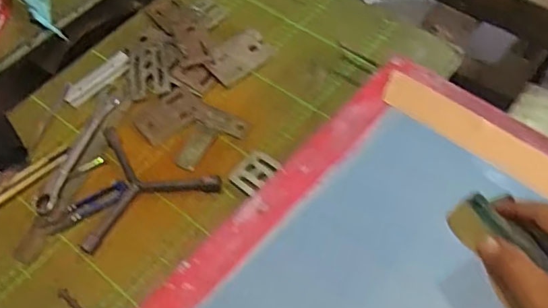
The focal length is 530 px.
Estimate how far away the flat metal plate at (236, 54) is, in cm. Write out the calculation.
Opposite edges: (210, 73), (262, 36)
Real size across the line of sight ≈ 8.2 cm
Size in pixels = √((262 - 210)² + (73 - 36)²) = 64 px
Depth = focal length · real size / size in pixels = 530 · 8.2 / 64 = 67.9 cm
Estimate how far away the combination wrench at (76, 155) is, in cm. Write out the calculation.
Opposite edges: (114, 95), (38, 215)
Real size across the line of sight ≈ 16.8 cm
Size in pixels = √((114 - 38)² + (215 - 95)²) = 142 px
Depth = focal length · real size / size in pixels = 530 · 16.8 / 142 = 62.7 cm
